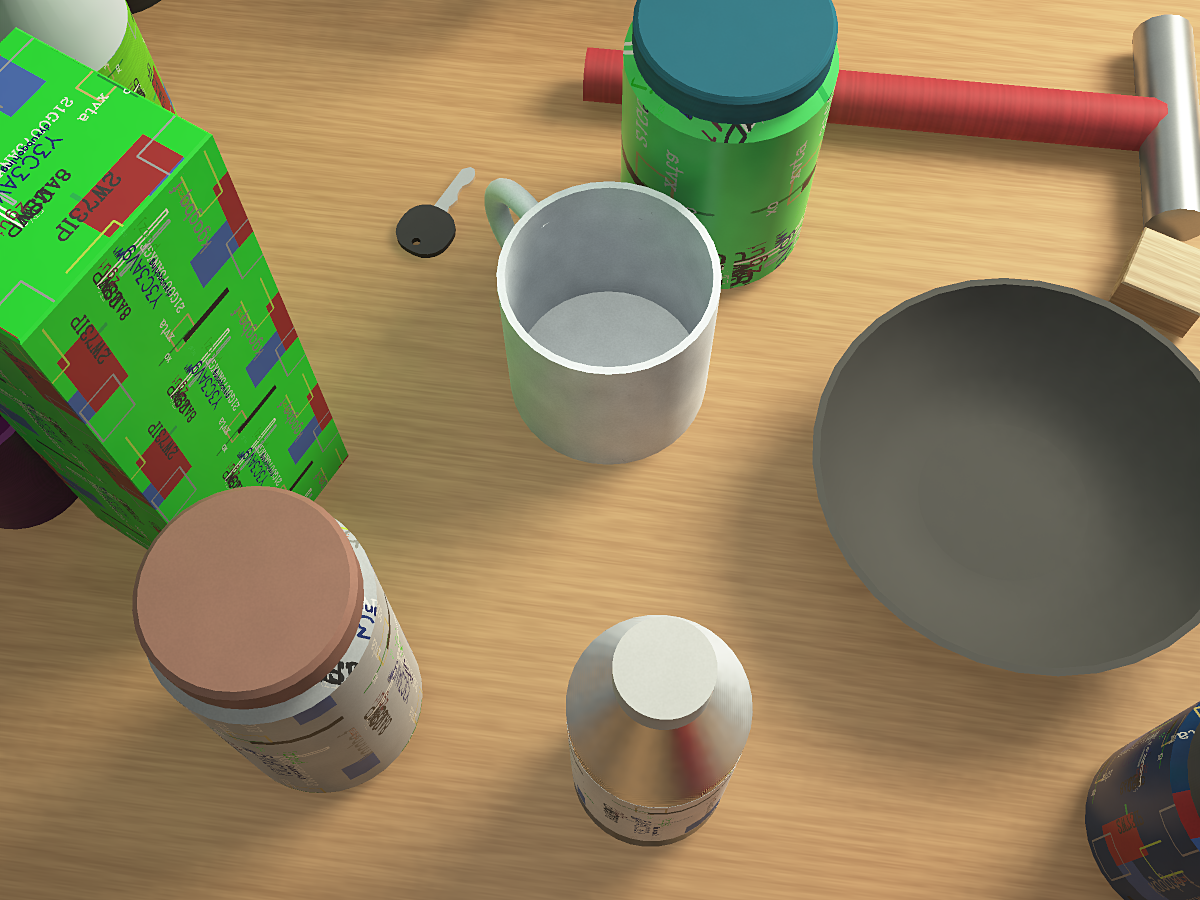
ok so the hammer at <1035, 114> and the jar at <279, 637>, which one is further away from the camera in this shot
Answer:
hammer
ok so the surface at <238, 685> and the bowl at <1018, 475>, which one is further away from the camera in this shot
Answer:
bowl at <1018, 475>
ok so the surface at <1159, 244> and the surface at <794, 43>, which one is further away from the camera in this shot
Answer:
surface at <1159, 244>
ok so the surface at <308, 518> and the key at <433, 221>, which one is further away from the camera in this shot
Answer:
key at <433, 221>
